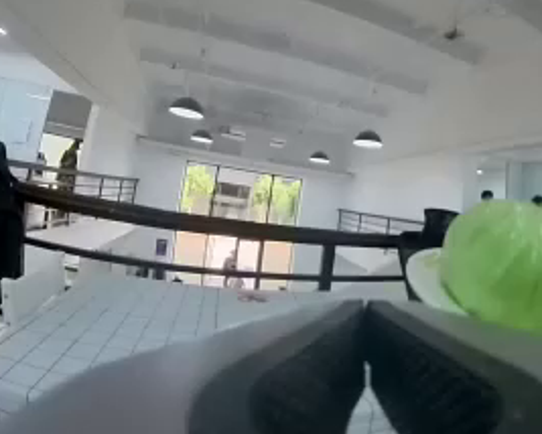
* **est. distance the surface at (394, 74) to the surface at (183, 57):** 3.75 metres.
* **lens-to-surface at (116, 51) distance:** 4.45 metres.
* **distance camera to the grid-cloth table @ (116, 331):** 0.77 metres.
